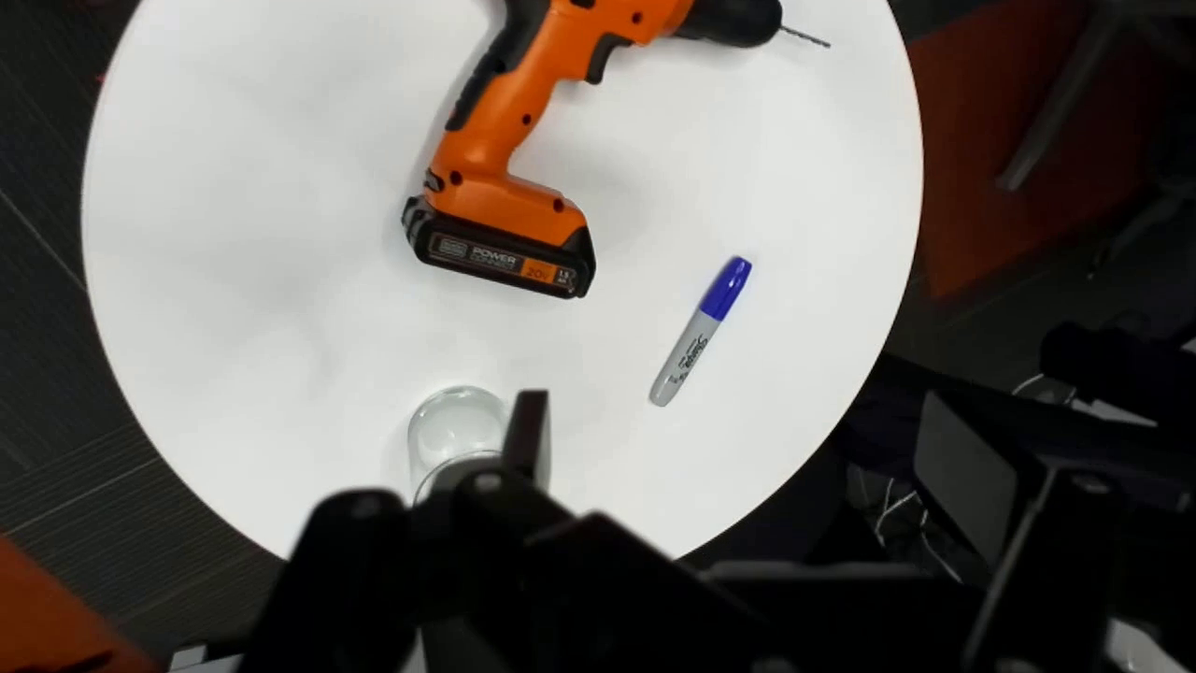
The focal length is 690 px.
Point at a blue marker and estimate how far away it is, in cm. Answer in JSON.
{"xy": [724, 291], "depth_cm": 52.1}
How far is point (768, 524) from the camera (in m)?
1.032
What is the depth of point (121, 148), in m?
0.380
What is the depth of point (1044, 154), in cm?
150.7
